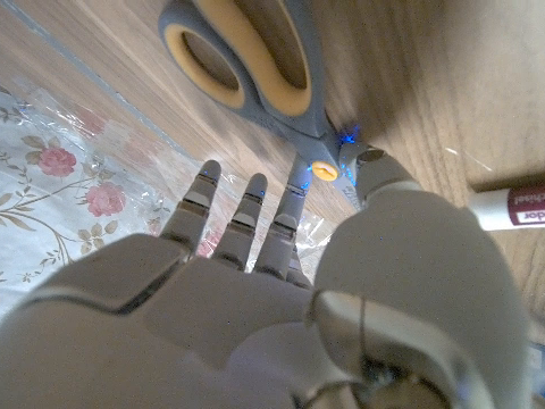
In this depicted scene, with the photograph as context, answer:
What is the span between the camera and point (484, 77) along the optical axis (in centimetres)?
8.3

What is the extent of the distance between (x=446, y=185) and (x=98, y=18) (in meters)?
0.218

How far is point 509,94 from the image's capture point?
8.3 centimetres

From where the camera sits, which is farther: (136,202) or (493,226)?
(136,202)

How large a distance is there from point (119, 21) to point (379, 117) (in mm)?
150

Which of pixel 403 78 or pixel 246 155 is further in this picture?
pixel 246 155

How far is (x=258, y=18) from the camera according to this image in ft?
0.350

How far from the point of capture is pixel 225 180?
0.288 meters

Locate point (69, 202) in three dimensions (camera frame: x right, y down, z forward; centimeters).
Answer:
(-34.3, -0.2, 45.8)

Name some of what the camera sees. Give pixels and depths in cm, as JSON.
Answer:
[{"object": "scissors", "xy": [251, 57], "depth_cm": 11.2}]

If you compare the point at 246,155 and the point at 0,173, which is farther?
the point at 0,173

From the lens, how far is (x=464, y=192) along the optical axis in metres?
0.131

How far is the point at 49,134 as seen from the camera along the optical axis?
0.442 meters

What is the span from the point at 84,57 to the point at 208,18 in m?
0.149

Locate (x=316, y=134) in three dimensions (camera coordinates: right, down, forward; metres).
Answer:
(0.022, -0.032, 0.124)

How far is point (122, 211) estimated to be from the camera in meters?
0.514

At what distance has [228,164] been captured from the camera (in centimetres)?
24.8

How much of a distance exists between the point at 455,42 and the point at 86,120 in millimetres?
392
